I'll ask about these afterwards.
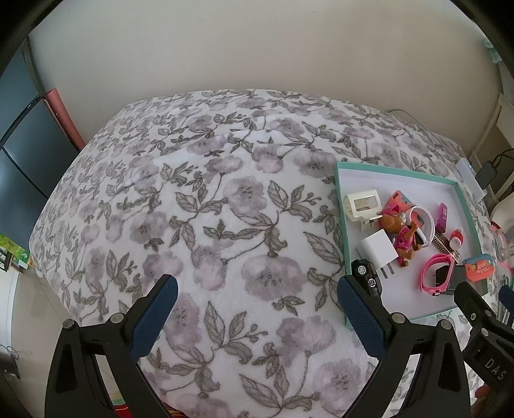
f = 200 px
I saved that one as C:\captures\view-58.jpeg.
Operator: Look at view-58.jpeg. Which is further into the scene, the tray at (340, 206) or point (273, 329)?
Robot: The tray at (340, 206).
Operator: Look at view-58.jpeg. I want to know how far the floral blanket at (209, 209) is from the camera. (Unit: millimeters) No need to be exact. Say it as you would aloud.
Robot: Two hundred eighty-seven millimetres.
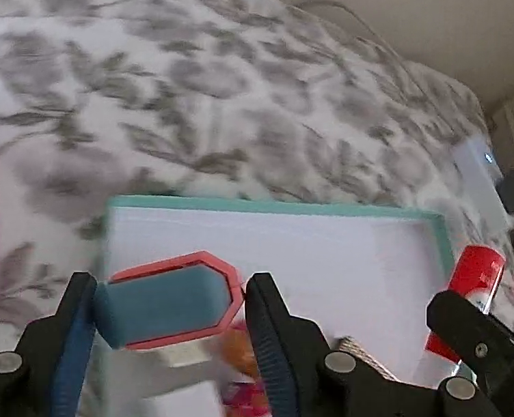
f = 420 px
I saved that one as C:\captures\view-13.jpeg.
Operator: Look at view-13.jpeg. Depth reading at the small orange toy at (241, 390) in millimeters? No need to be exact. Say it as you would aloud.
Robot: Two hundred thirty-one millimetres.
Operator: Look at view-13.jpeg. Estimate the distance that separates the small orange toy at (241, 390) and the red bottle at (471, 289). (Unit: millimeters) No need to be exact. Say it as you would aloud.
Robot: One hundred thirty-nine millimetres.
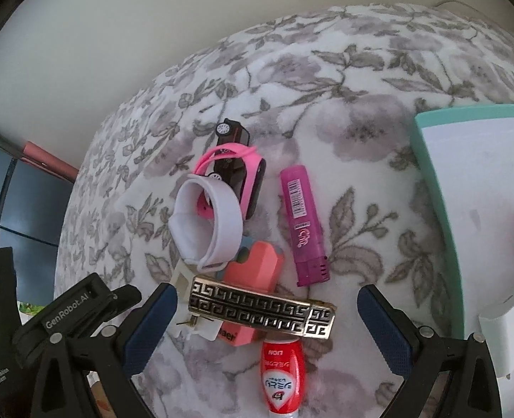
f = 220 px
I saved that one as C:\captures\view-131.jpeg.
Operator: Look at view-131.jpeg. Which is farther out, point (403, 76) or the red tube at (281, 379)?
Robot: Point (403, 76).
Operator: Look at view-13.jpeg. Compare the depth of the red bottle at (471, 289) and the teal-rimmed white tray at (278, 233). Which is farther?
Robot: The teal-rimmed white tray.
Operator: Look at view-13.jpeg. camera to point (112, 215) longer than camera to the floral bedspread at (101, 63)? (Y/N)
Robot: N.
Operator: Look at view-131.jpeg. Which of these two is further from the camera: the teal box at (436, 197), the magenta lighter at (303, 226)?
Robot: The magenta lighter.
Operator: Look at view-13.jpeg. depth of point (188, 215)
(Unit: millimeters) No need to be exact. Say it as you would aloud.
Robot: Two hundred eighty millimetres.
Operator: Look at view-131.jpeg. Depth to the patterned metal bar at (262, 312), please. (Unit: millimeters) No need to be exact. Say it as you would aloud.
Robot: One hundred five millimetres.
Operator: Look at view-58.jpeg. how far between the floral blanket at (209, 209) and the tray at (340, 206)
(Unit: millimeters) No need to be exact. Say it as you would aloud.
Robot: One hundred eighty-six millimetres.
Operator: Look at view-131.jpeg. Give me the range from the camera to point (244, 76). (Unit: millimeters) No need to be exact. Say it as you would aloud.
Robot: Two hundred twenty-six millimetres.
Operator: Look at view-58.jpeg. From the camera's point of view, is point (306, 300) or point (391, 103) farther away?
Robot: Point (391, 103).
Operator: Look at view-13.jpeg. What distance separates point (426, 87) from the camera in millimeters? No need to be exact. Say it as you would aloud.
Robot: Four hundred ninety-eight millimetres.
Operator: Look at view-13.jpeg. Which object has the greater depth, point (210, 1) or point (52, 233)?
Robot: Point (210, 1).
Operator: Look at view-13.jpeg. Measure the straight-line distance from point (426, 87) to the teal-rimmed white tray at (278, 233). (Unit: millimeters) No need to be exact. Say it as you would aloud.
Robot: Three hundred twenty-five millimetres.
